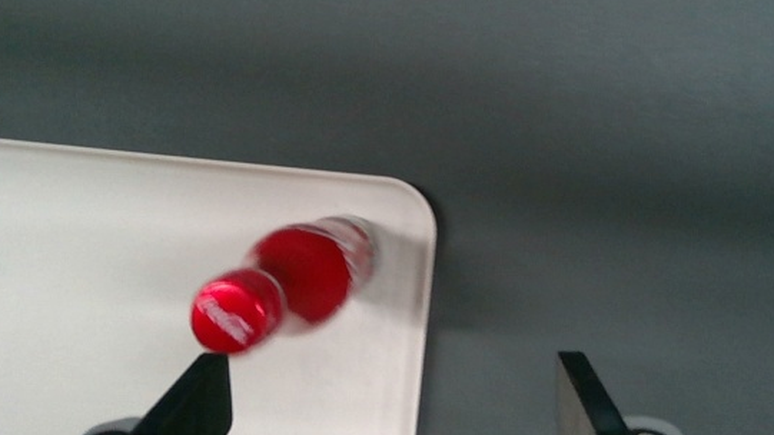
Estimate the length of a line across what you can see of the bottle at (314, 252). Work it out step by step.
Actual span ≈ 4.5 cm
Edge pixels: (288, 226), (352, 291)
Span in pixels = sqrt((352 - 288)^2 + (291 - 226)^2) = 91 px
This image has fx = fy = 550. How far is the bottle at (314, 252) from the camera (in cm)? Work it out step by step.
Depth = focal length * actual span / span in pixels = 550 * 4.5 / 91 = 27.2 cm
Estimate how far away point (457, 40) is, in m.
0.382
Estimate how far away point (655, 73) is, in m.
0.376
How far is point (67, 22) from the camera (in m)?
0.394
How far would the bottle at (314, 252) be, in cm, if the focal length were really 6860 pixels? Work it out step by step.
Depth = focal length * actual span / span in pixels = 6860 * 4.5 / 91 = 339.2 cm
